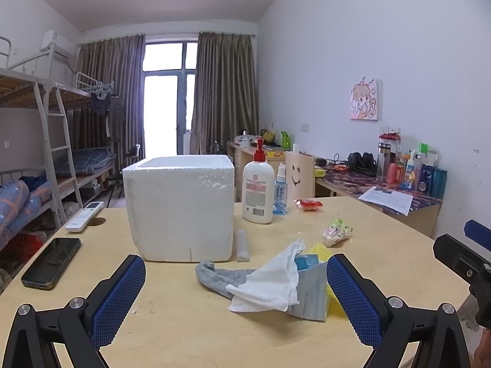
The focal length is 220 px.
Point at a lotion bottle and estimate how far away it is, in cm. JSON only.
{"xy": [258, 190], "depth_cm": 49.1}
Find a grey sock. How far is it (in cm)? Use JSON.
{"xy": [214, 277], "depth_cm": 28.7}
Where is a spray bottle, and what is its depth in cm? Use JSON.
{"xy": [280, 195], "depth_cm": 56.1}
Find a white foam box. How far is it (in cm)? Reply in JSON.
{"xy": [180, 208], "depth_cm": 32.2}
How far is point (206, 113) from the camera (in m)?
3.459
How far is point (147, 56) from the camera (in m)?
3.140
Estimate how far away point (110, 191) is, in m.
3.018
